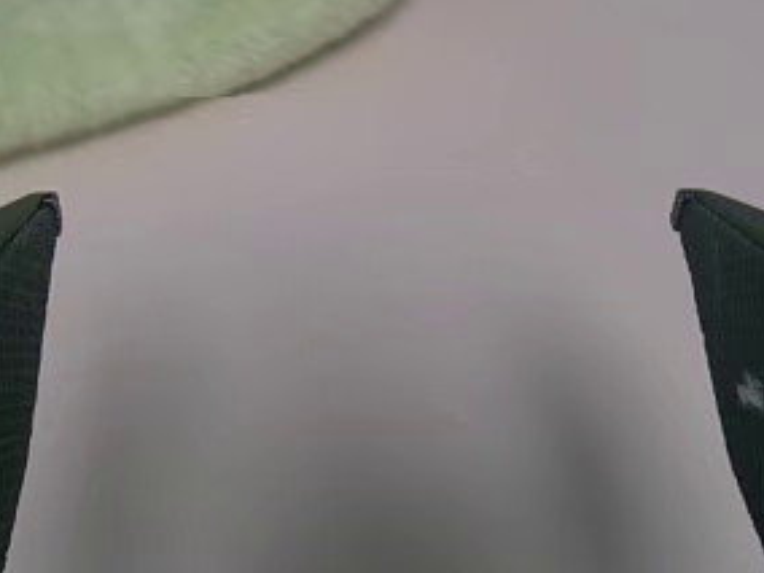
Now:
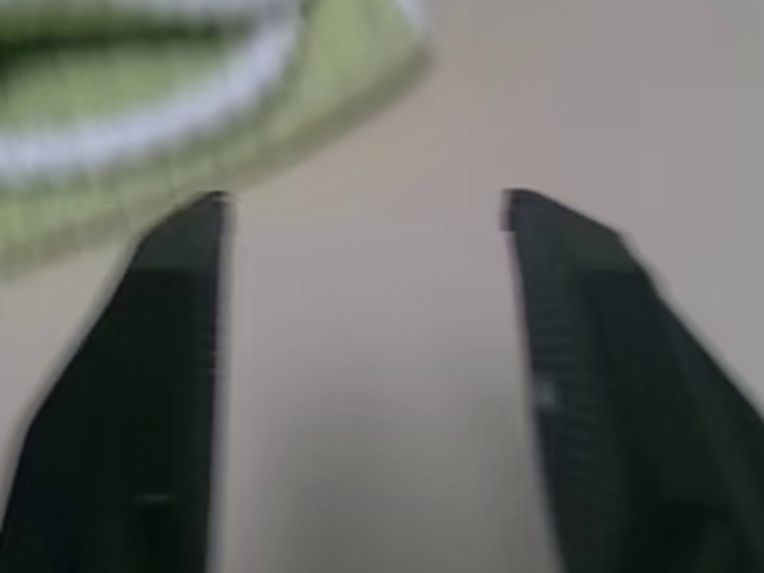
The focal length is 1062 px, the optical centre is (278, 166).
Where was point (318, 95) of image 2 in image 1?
[301, 19]
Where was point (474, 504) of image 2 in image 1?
[425, 471]
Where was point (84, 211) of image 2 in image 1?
[42, 110]
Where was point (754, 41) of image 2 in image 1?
[742, 27]
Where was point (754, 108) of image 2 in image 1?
[736, 97]
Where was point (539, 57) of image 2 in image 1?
[527, 11]
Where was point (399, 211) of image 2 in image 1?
[372, 154]
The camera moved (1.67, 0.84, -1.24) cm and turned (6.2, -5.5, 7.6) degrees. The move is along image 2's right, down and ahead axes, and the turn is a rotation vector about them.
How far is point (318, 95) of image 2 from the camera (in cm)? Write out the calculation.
In image 1: (301, 19)
Lens distortion: small
Without the rotation = (301, 19) rotated by (-6.2, 5.5, -7.6) degrees = (391, 126)
Parallax in x = 391 - 318 = 73 px
Pixels from centre = 391 - 278 = 113 px
Depth = (focal length * move right - pixels from centre * move ahead) / parallax = (1062 * 1.67 - 113 * (-1.24)) / 73 = (1773.54 - (-140.12)) / 73 = 1913.66 / 73 = 26.2 cm
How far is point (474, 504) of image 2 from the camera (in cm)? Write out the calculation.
In image 1: (425, 471)
Lens distortion: small
Without the rotation = (425, 471) rotated by (-6.2, 5.5, -7.6) degrees = (588, 577)
Parallax in x = 588 - 474 = 114 px
Pixels from centre = 588 - 278 = 310 px
Depth = (focal length * move right - pixels from centre * move ahead) / parallax = (1062 * 1.67 - 310 * (-1.24)) / 114 = (1773.54 - (-384.4)) / 114 = 2157.94 / 114 = 18.9 cm
